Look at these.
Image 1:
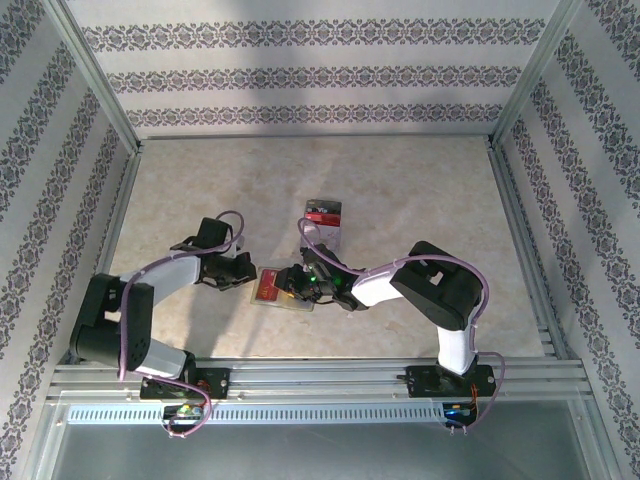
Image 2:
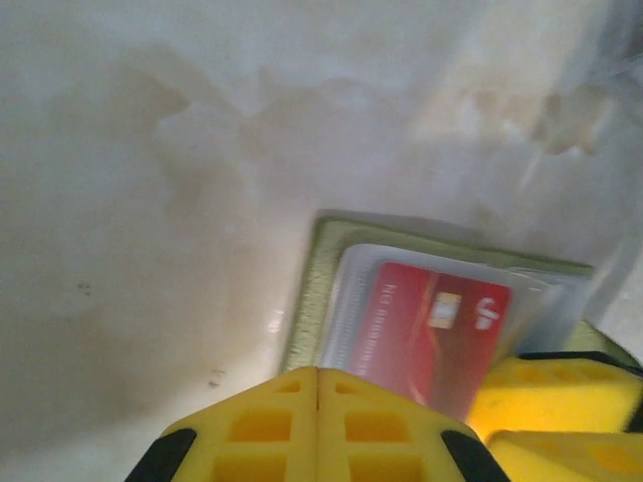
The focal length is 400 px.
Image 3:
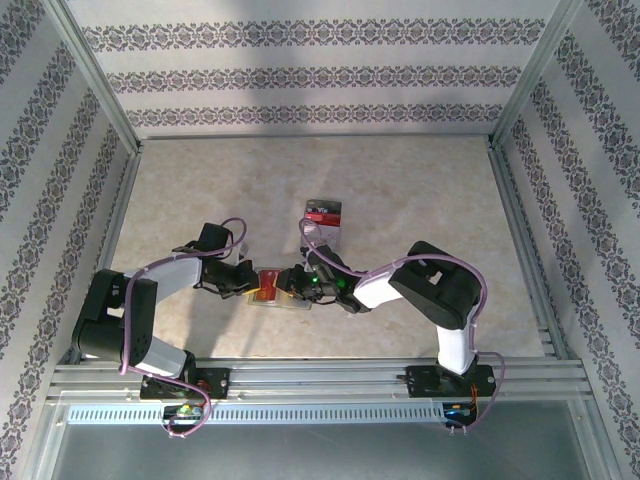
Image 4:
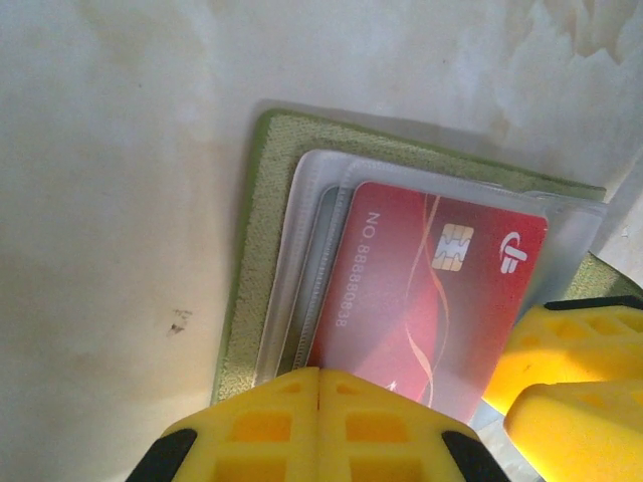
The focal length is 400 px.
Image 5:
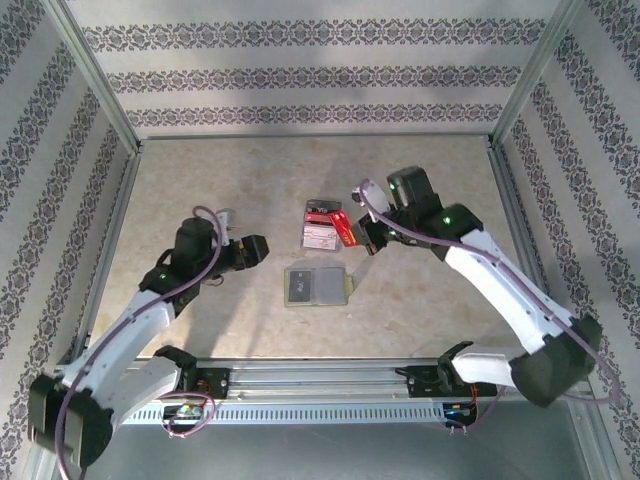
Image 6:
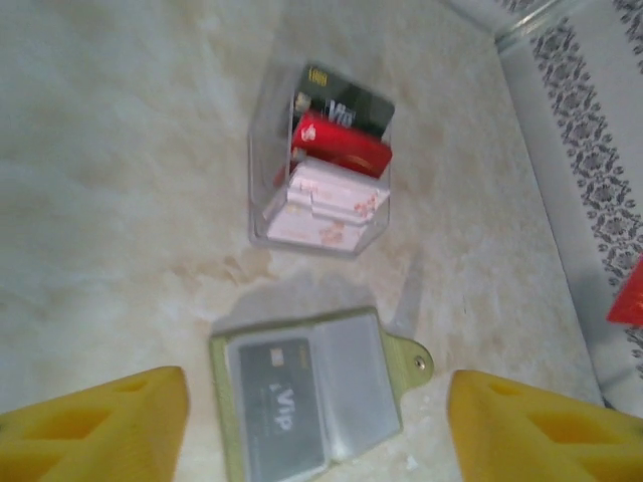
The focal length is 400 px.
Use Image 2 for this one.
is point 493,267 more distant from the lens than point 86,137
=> yes
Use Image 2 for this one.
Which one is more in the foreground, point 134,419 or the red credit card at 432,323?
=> point 134,419
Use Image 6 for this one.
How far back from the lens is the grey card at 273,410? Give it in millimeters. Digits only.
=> 256
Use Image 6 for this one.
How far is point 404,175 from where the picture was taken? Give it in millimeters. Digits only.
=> 438
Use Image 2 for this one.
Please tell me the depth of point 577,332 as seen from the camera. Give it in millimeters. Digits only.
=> 183
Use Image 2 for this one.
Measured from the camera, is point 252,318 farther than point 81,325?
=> yes
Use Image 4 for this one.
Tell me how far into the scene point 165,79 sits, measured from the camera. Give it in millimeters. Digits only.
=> 61
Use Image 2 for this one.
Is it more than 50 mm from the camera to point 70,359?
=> yes
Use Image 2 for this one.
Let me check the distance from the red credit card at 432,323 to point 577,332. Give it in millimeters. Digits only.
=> 108
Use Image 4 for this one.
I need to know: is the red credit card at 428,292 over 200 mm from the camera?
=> no
